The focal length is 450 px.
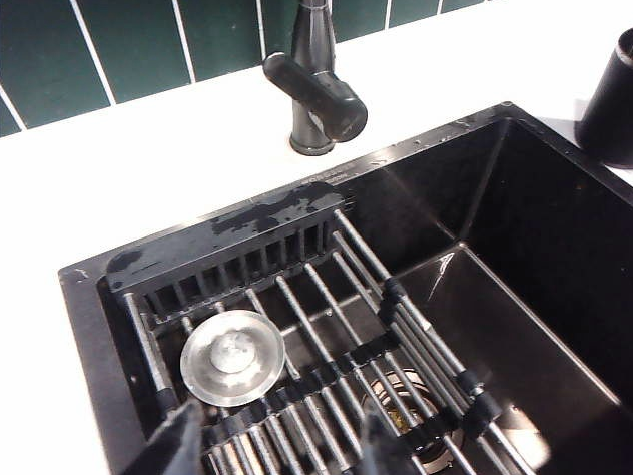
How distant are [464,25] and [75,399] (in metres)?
0.575

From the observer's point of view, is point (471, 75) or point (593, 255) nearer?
point (593, 255)

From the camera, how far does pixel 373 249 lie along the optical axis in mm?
547

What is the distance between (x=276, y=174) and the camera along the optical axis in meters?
0.449

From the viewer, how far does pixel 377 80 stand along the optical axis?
22.06 inches

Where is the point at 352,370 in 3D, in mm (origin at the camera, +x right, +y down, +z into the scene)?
(30, 113, 388)

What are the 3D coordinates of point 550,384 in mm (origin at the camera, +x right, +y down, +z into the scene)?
(268, 168, 518)

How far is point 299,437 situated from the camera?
0.357 metres

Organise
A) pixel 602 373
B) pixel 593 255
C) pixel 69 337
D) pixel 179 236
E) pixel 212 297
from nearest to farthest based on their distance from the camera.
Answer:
pixel 69 337
pixel 179 236
pixel 212 297
pixel 593 255
pixel 602 373

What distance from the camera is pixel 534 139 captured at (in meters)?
0.488

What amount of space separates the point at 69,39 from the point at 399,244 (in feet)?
1.310

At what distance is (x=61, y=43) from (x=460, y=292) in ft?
1.672

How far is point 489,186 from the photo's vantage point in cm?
56.6

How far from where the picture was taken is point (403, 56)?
56.0cm

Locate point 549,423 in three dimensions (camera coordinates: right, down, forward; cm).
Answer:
(25.3, 20.2, 49.1)

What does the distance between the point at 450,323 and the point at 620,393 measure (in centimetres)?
19.5

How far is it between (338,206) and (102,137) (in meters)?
0.230

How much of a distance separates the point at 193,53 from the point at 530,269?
45.0 centimetres

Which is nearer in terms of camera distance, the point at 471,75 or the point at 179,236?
the point at 179,236

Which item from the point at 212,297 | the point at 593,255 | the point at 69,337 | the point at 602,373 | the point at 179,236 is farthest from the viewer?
the point at 602,373

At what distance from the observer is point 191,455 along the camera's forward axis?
0.090 m

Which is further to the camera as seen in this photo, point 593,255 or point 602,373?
point 602,373

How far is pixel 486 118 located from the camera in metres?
0.503
